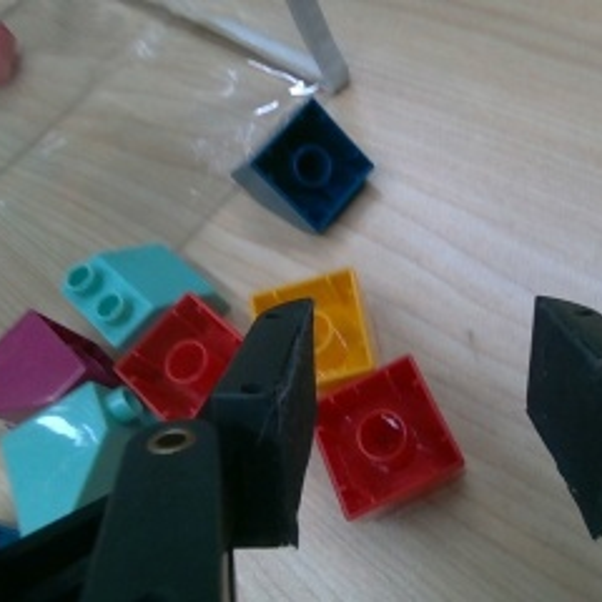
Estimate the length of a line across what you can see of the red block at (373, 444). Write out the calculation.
Actual span ≈ 3.0 cm
Edge pixels: (330, 466), (437, 412)
Span in pixels = √((437 - 330)² + (466 - 412)²) = 120 px
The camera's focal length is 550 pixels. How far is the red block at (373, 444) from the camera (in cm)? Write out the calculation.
Distance from the camera = focal length × actual span / span in pixels = 550 × 3.0 / 120 = 13.8 cm
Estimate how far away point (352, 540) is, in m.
0.148
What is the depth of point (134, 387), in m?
0.152
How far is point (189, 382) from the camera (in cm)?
15.2
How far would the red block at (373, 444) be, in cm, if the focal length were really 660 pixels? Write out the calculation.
Distance from the camera = focal length × actual span / span in pixels = 660 × 3.0 / 120 = 16.5 cm
